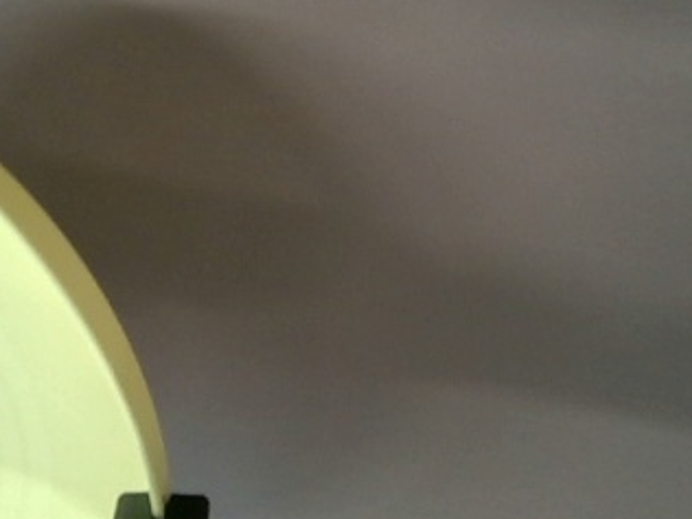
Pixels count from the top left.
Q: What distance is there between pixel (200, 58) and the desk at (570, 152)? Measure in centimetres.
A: 9.5 centimetres
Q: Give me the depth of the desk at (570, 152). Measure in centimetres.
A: 20.9 centimetres
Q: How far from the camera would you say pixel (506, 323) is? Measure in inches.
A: 9.4 inches
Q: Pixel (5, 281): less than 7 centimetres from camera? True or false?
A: False
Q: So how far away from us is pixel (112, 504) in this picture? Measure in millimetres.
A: 178 millimetres
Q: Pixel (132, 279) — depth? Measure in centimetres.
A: 25.8 centimetres
